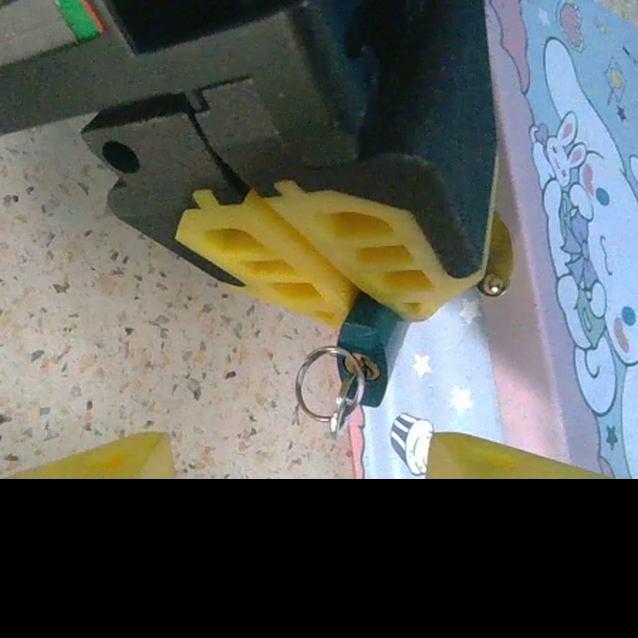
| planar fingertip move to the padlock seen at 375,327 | Right 1.5 centimeters; up 0.9 centimeters |
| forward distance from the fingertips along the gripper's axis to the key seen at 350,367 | 3.0 centimeters |
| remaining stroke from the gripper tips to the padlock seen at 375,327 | 2.7 centimeters |
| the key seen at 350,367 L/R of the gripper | Right |
